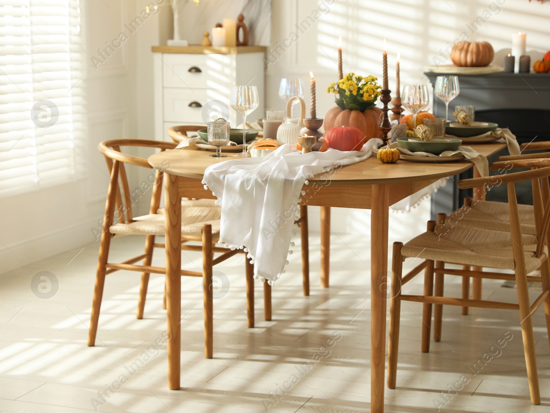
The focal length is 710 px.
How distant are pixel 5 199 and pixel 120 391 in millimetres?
1859

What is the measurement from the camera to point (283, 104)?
196 inches

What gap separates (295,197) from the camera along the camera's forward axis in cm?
218

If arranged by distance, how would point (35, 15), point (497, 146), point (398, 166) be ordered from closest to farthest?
point (398, 166)
point (497, 146)
point (35, 15)

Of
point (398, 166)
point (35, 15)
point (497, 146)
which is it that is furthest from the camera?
point (35, 15)

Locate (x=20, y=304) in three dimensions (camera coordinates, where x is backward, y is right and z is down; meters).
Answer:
(-3.48, -1.22, 0.47)

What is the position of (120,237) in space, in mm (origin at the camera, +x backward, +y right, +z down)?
(-4853, -1042, 206)

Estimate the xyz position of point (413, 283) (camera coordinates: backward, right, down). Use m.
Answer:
(-3.76, 0.73, 0.41)

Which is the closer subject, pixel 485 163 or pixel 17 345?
pixel 485 163

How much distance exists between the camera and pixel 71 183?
452cm

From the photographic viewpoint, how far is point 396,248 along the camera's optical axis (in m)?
2.50

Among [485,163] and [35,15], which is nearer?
[485,163]

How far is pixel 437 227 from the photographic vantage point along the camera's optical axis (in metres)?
2.76

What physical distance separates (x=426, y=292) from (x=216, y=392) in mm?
898

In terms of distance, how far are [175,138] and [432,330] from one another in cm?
143

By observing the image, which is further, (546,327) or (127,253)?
(127,253)

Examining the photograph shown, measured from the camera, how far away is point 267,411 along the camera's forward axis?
2.39 m

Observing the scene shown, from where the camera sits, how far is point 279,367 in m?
2.74

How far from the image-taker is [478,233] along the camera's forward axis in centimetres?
271

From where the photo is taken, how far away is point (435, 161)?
2481mm

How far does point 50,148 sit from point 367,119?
2299 mm

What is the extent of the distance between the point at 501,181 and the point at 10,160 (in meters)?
2.83

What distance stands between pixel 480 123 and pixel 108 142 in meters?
1.65
